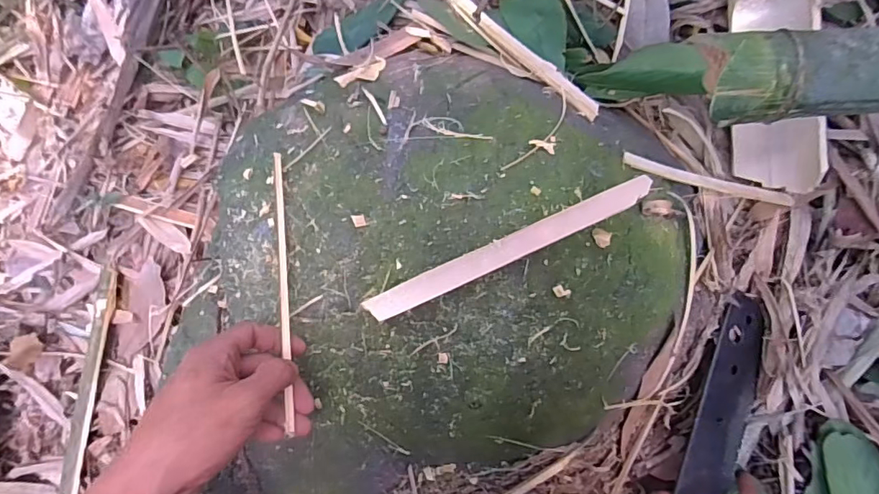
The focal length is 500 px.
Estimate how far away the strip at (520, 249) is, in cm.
38.5
